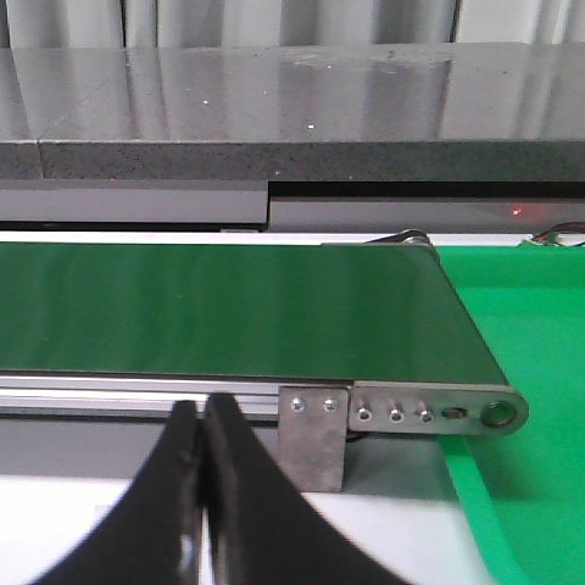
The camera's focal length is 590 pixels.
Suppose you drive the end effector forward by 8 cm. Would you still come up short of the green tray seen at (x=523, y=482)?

Yep.

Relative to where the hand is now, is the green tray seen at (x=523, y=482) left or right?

For the green tray seen at (x=523, y=482), it's right.

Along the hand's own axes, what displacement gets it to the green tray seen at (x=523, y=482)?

Move the gripper 16.4 cm right, 13.5 cm down and 15.3 cm forward.

